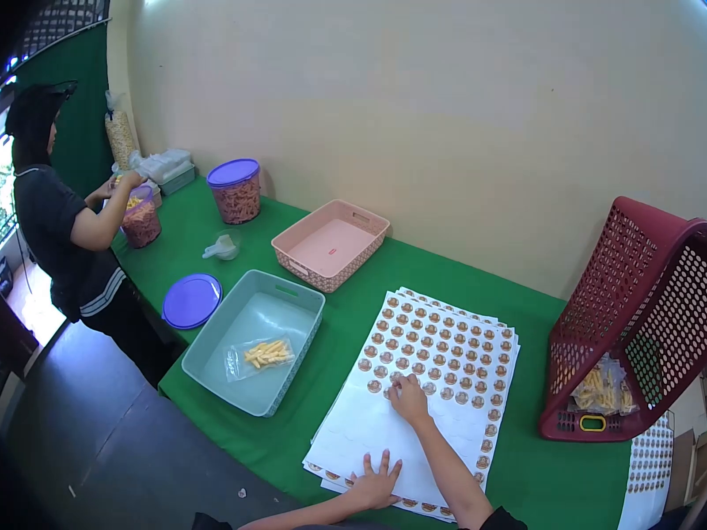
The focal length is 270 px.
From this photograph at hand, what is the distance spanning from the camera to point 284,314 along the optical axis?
2.087 ft

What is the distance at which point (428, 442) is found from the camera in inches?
15.42

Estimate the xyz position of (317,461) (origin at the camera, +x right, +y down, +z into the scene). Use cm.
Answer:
(-7.7, 37.7, 41.9)

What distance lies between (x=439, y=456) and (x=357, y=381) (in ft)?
0.80

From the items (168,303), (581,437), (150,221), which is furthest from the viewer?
(150,221)

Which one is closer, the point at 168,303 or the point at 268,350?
the point at 268,350

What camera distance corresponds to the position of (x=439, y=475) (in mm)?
330

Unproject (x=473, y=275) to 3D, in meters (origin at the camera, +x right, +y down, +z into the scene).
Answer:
(0.363, 0.033, 0.768)

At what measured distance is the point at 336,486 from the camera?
1.265 feet

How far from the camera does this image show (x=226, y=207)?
35.49 inches

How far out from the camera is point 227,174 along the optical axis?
84.8 centimetres

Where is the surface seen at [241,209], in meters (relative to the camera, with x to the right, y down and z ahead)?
(-0.415, -0.200, 0.929)

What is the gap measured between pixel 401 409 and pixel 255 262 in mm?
617

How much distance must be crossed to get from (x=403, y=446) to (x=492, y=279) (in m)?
0.56

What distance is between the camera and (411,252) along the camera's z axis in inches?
32.76

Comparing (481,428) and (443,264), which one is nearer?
(481,428)

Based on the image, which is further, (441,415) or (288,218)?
(288,218)

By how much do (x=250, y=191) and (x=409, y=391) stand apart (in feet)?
2.69

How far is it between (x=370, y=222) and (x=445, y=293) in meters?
0.34

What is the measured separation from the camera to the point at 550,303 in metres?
0.68

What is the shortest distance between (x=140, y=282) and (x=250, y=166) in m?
0.57

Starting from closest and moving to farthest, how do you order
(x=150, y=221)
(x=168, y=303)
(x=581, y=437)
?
(x=581, y=437) < (x=168, y=303) < (x=150, y=221)

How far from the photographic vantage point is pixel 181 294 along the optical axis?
26.97 inches
